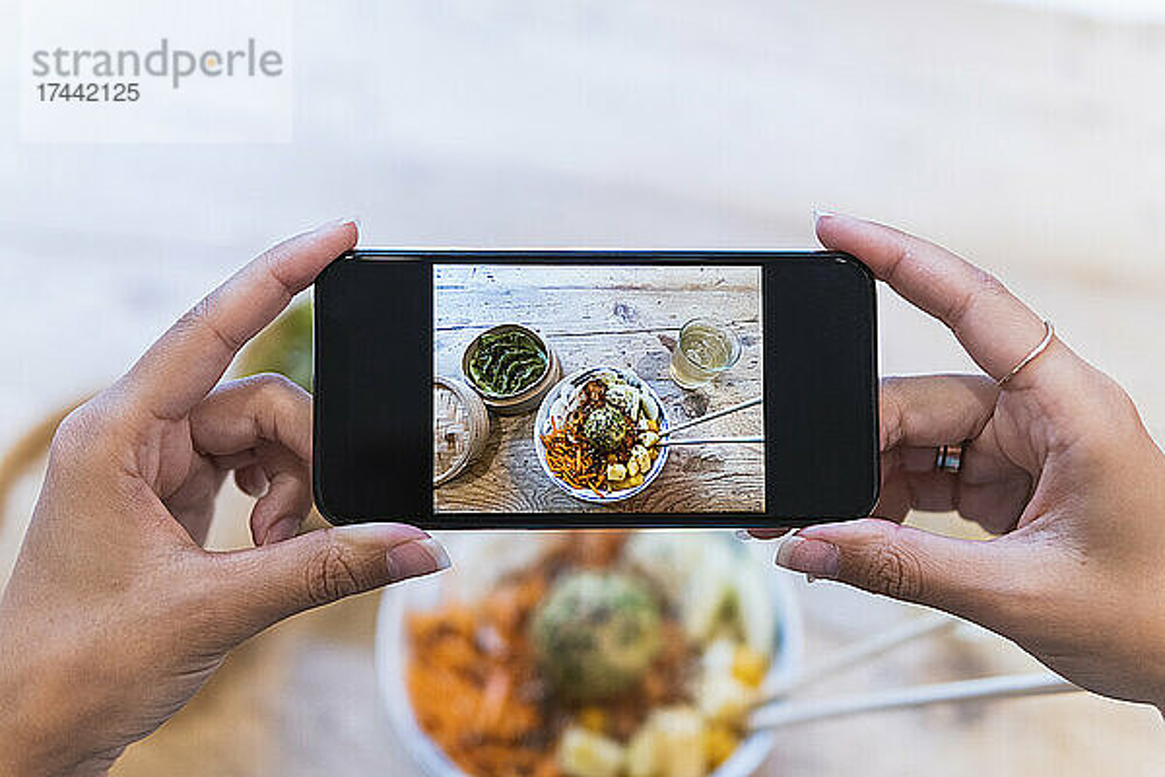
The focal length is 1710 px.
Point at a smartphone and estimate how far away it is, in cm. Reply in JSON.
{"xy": [597, 389], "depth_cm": 49.7}
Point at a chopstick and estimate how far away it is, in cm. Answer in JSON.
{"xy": [913, 700], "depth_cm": 63.5}
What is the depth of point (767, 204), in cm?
68.5
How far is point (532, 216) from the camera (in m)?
0.682
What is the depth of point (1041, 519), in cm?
49.1
